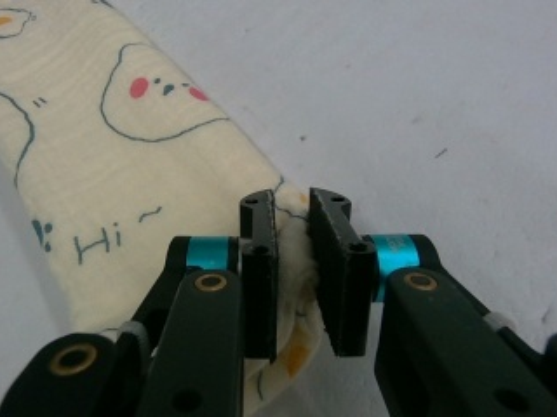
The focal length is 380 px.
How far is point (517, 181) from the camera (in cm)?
10.9
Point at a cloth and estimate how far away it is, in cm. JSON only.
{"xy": [133, 164], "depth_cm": 12.6}
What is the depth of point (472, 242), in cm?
10.4
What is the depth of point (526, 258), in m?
0.099
